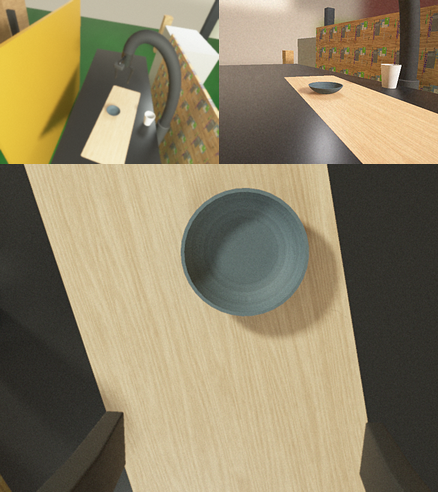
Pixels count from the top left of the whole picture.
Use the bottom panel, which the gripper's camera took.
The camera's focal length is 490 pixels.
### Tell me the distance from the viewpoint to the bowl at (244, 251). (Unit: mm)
I'd estimate 417 mm.

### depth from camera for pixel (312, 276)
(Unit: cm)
Approximately 42.5 cm.

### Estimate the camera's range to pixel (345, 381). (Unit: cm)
Roughly 45.2 cm from the viewpoint.

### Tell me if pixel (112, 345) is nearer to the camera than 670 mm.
Yes.

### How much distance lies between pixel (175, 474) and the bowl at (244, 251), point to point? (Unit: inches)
approx 9.1 in

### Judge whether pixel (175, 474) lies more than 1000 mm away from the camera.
No.

